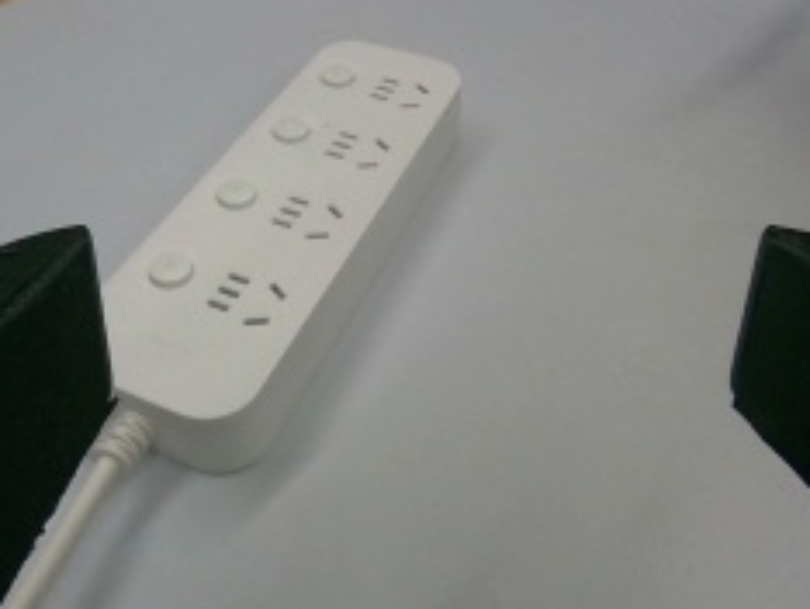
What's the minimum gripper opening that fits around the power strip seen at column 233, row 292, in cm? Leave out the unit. 7.4
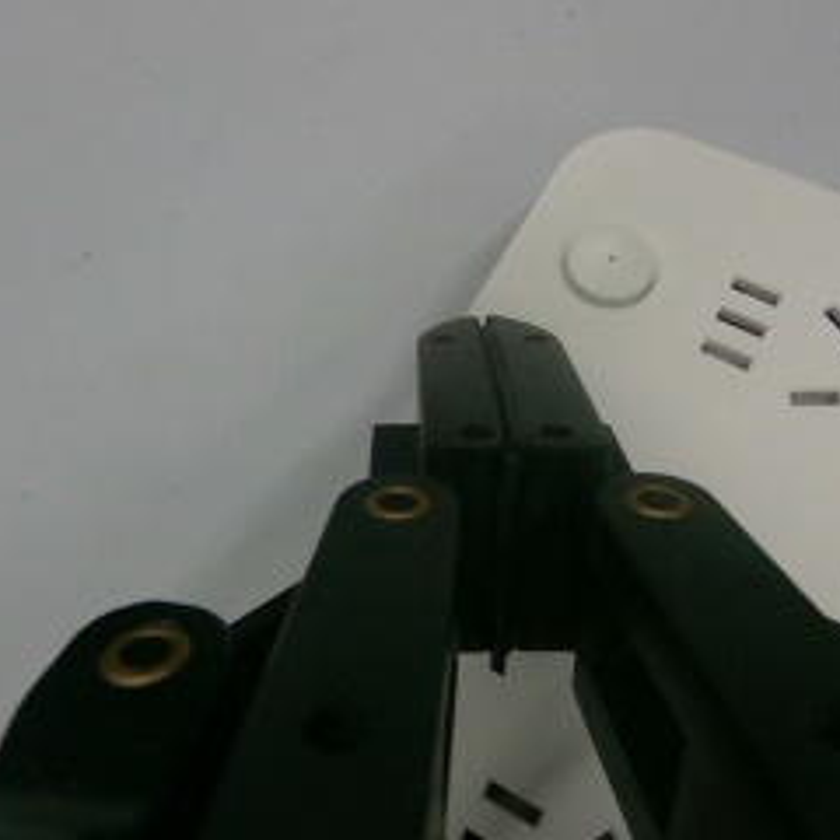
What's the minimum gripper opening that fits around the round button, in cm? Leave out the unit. 1.5
